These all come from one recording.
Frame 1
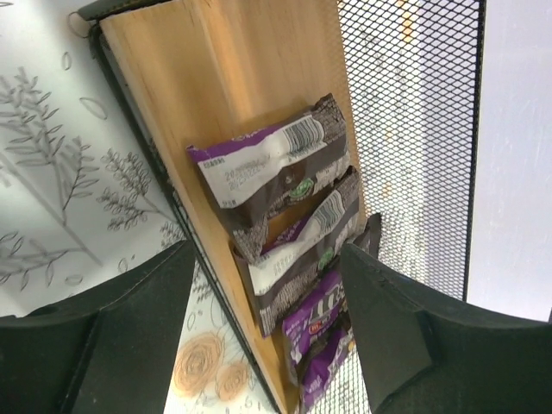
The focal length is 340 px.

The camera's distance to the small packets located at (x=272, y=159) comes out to 16.1 cm.
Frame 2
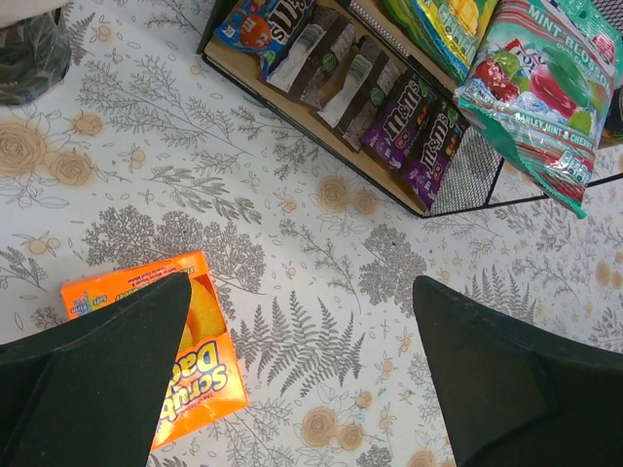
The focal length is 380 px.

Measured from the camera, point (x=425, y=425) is 43.7 cm away.
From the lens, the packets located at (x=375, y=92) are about 39.5 cm away.
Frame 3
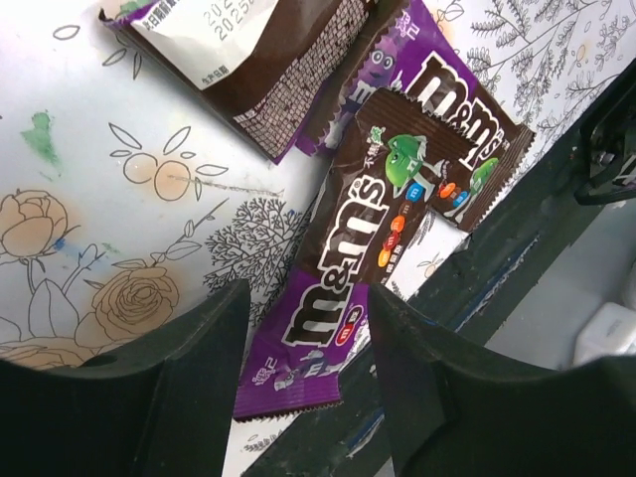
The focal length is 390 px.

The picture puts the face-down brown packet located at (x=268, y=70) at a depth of 10.4 cm.
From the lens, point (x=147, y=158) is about 11.4 cm away.
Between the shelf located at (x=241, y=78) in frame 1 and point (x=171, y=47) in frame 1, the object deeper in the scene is the shelf located at (x=241, y=78) in frame 1.
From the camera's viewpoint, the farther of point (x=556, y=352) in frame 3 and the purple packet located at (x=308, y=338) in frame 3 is point (x=556, y=352) in frame 3.
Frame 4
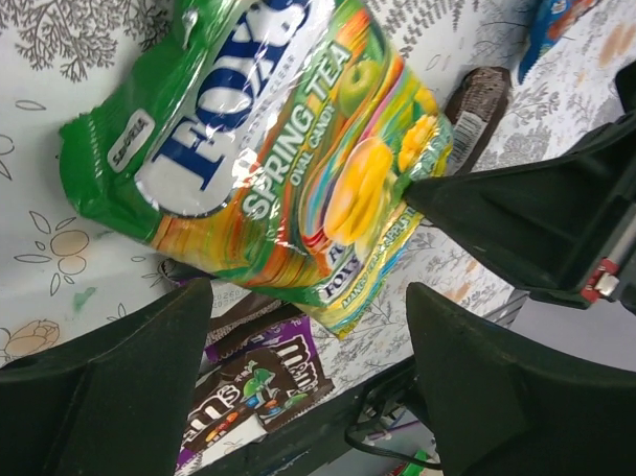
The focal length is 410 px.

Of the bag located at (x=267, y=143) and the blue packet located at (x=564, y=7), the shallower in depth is the bag.
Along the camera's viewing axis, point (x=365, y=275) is 19.6 cm out.
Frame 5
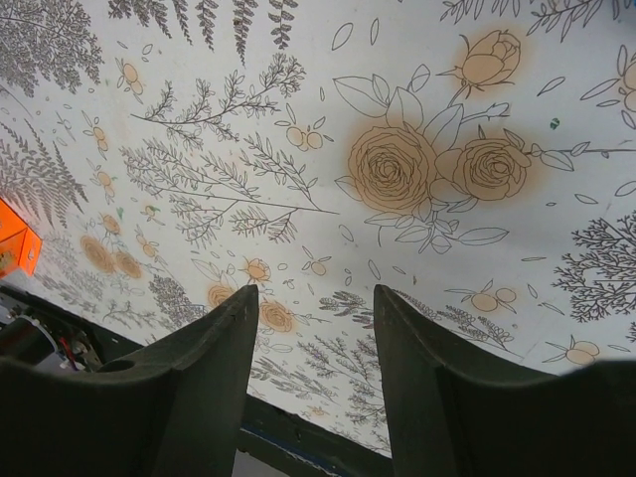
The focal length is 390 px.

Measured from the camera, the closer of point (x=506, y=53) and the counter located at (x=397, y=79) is point (x=506, y=53).
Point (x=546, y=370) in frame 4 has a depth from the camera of 7.0 cm.
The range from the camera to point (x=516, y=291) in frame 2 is 51.3 cm.
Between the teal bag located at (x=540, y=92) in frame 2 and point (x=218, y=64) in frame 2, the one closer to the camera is the teal bag located at (x=540, y=92) in frame 2.
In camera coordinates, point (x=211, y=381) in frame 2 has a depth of 30.2 cm.
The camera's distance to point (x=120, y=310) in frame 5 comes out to 38.6 cm.
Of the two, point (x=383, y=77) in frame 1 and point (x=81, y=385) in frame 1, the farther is point (x=383, y=77) in frame 1.
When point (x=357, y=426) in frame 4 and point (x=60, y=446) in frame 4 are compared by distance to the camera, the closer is point (x=60, y=446) in frame 4.
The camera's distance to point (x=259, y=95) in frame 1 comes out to 17.6 cm.
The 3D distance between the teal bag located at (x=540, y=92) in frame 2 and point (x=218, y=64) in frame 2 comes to 26.5 cm.
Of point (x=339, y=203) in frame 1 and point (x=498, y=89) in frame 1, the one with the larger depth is point (x=498, y=89) in frame 1.
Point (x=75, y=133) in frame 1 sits 12.9 cm from the camera.
